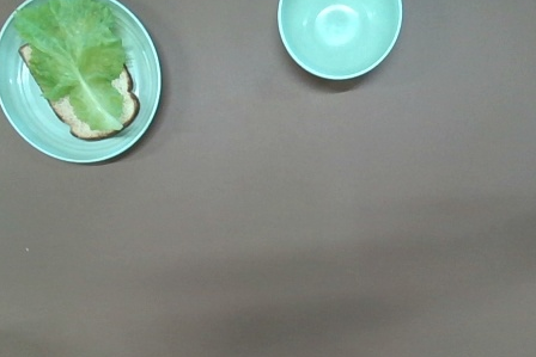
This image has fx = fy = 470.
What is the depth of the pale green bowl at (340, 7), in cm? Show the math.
Real size ≈ 13.6 cm
Edges: (278, 15), (402, 15)
Size in the image = 402 - 278 = 124 px
Depth = focal length * real size / size in the image = 470 * 13.6 / 124 = 51.5 cm
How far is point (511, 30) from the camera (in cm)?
55.2
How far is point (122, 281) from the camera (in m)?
0.62
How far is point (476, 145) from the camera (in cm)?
57.7
